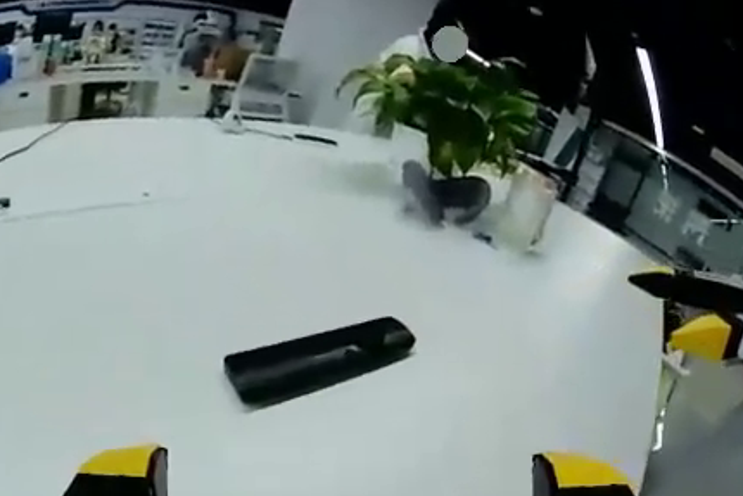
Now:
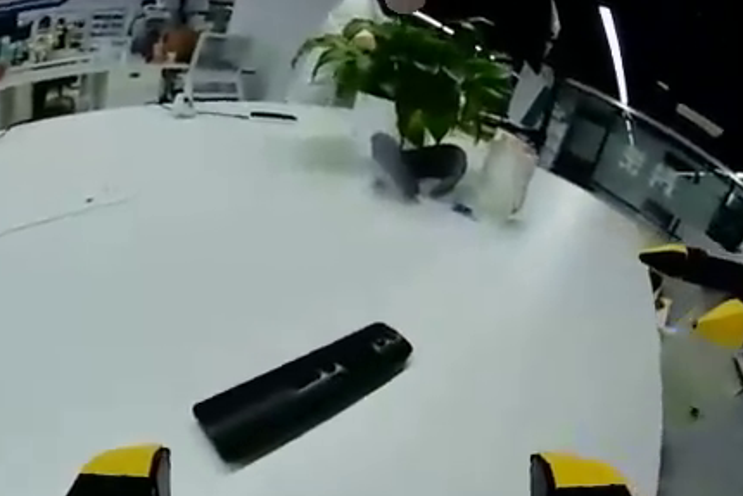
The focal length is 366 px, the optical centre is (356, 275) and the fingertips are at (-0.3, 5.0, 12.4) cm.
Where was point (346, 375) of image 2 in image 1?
[357, 353]
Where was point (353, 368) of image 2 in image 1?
[363, 348]
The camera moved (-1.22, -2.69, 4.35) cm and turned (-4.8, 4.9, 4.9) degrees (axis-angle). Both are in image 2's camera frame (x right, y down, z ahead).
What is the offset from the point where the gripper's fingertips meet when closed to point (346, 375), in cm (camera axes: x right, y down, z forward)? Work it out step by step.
Same point in image 1: (357, 353)
Lens distortion: small
With the camera's turn undone = (357, 353) rotated by (4.8, -4.9, -4.9) degrees = (331, 323)
Shift in y = 323 − 375 = -52 px
Pixels from centre = 323 − 275 = 48 px
Depth = (focal length × move down − pixels from centre × move ahead) / shift = (366 × (-2.69) − 48 × 4.35) / (-52) = (-984.54 − 208.8) / (-52) = -1193.34 / (-52) = 22.9 cm
Right of the camera ≈ -0.6 cm
Down from the camera ≈ 6.5 cm
From the fingertips = (right, down, depth) − fingertips = (-0.6, 6.5, 22.9) − (-0.3, 5.0, 12.4) = (-0.3, 1.5, 10.5) cm
Is that point where the fingertips would close? no
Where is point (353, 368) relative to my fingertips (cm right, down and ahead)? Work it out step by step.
Same point in image 1: (363, 348)
Lens distortion: small
With the camera's turn undone = (363, 348) rotated by (4.8, -4.9, -4.9) degrees = (337, 317)
Shift in y = 317 − 368 = -51 px
Pixels from centre = 317 − 275 = 42 px
Depth = (focal length × move down − pixels from centre × move ahead) / shift = (366 × (-2.69) − 42 × 4.35) / (-51) = (-984.54 − 182.7) / (-51) = -1167.24 / (-51) = 22.9 cm
Right of the camera ≈ -0.2 cm
Down from the camera ≈ 6.0 cm
From the fingertips = (right, down, depth) − fingertips = (-0.2, 6.0, 22.9) − (-0.3, 5.0, 12.4) = (0.1, 1.0, 10.5) cm
Is that point where the fingertips would close? no
